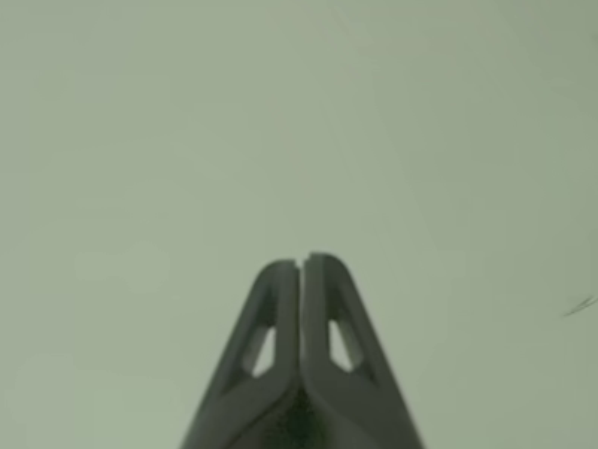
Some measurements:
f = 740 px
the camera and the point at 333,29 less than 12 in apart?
No
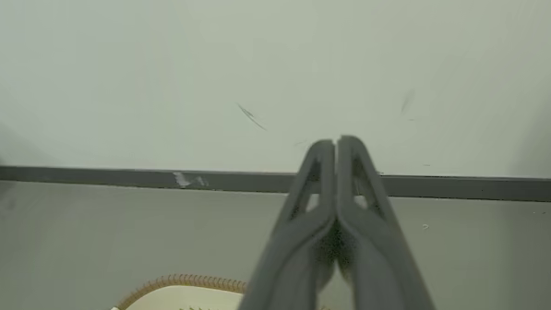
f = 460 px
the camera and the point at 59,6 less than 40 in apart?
Yes
